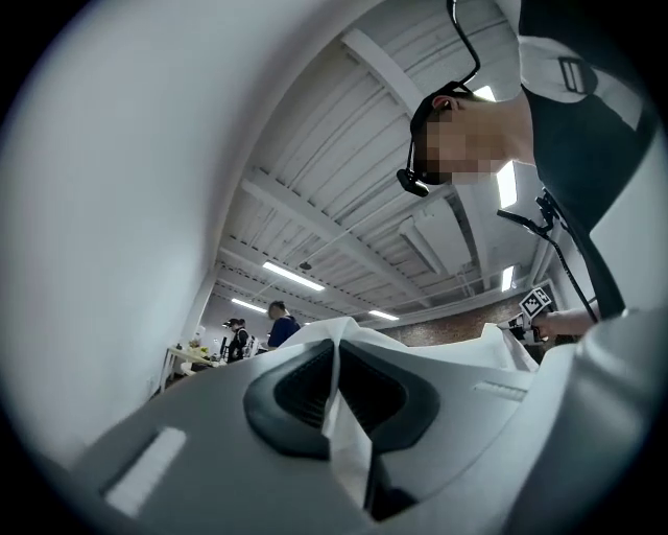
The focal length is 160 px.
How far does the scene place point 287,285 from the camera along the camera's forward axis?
462.0 centimetres

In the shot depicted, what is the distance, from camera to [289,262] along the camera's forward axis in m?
3.564

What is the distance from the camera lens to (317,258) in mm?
3317

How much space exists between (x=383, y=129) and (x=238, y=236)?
10.031 ft

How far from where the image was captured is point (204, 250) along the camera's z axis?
214.2cm

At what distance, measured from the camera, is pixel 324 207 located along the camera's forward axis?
87.60 inches

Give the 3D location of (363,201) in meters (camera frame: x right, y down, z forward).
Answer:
(0.429, -0.881, 2.064)

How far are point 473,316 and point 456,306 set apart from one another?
57.2 cm

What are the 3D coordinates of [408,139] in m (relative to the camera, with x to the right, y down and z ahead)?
(0.810, -1.338, 1.323)

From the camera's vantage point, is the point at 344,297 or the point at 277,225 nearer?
the point at 277,225

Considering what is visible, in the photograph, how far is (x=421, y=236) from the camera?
6.812ft

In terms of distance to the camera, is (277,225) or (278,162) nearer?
(278,162)

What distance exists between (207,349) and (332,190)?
3.495 metres

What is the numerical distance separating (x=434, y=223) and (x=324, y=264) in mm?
2325

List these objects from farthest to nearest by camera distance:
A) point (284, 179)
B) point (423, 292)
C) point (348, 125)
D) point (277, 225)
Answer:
point (423, 292) → point (277, 225) → point (284, 179) → point (348, 125)

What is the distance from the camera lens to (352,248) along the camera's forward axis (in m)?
2.471

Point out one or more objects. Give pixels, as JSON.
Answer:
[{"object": "cloth", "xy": [339, 418]}]

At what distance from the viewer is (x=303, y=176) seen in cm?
183.5
